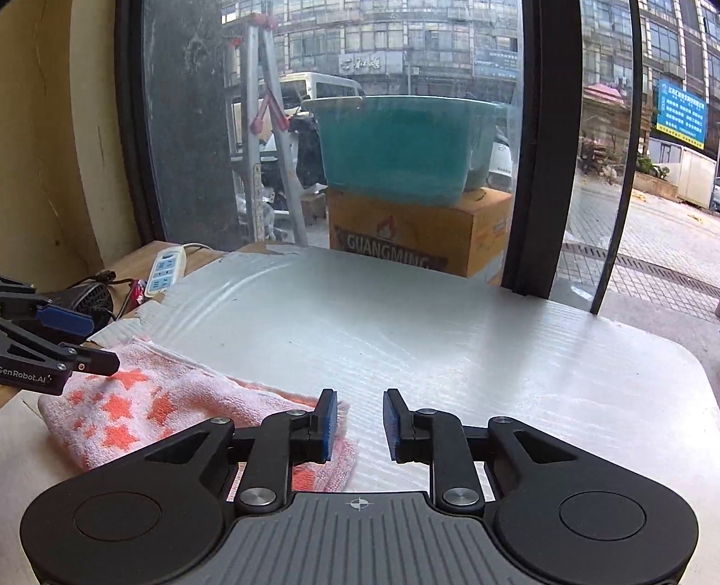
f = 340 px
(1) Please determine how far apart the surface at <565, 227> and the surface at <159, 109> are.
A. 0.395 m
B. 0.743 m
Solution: B
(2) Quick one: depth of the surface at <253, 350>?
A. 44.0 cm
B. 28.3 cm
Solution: B
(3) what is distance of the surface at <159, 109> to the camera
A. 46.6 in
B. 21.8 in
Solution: B
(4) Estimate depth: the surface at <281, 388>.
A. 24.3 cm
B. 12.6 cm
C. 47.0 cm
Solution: A
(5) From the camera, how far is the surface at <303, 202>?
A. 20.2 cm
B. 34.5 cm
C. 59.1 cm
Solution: C
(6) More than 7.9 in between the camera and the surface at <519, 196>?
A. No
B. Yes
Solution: B
